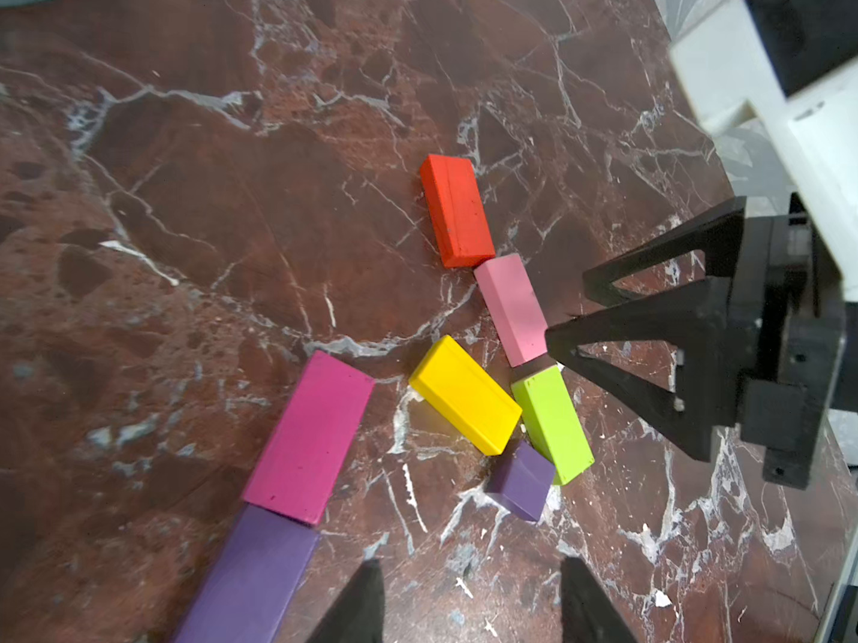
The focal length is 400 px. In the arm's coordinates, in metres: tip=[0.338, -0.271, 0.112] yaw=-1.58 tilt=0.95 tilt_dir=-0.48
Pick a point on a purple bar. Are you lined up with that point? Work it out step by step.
Purple bar: at (237, 610)
Where the gripper would land if lowered vertically: (349, 546)
Error right in the image ≈ -0.041 m
Error up in the image ≈ -0.015 m
Image right, in the arm's axes = (cos(yaw), sin(yaw)) = (cos(-1.58), sin(-1.58)) = (-0.009, -1.000)
Image up, in the arm's axes = (-sin(yaw), cos(yaw)) = (1.000, -0.009)
Move = error right · image right + error up · image up = -0.041 · (-0.009, -1.000) + (-0.015) · (1.000, -0.009) = (-0.015, 0.041) m
Goal = tip + move = (0.338, -0.271) + (-0.015, 0.041) = (0.323, -0.230) m
Distance to move = √((-0.015)² + 0.041²) = 0.044 m
Lined up (within 0.02 m)? 0.044 ≥ 0.02, so no
